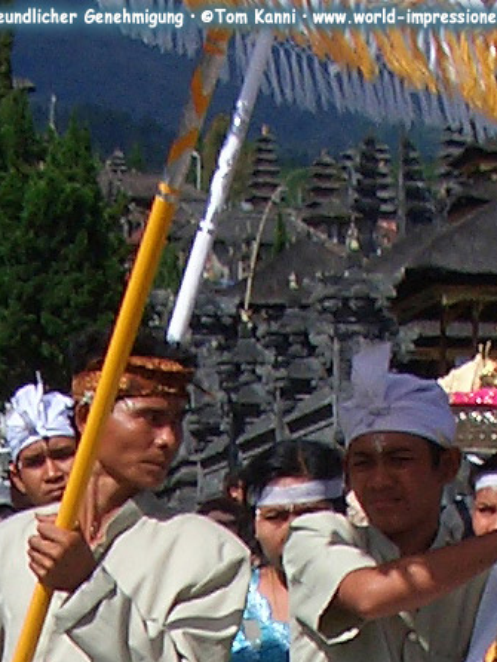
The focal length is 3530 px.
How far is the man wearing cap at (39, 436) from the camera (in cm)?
936.5
